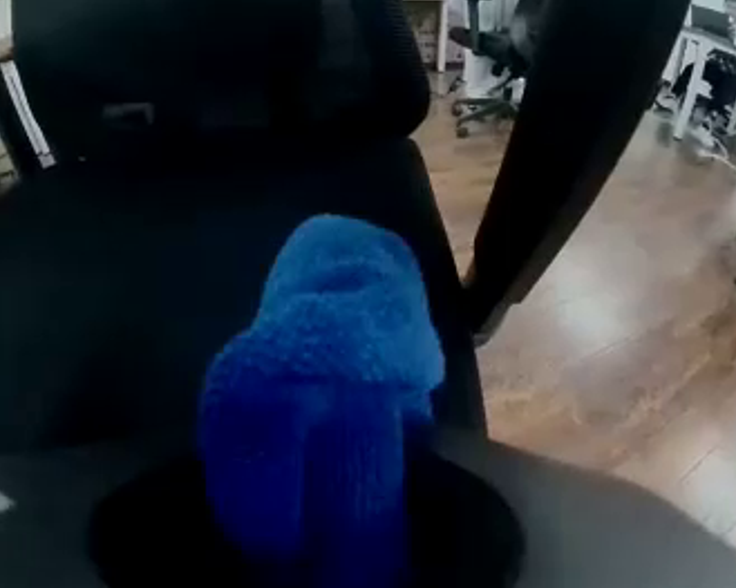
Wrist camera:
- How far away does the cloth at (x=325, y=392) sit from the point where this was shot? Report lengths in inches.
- 2.7 inches
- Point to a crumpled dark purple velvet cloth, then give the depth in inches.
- Not in view
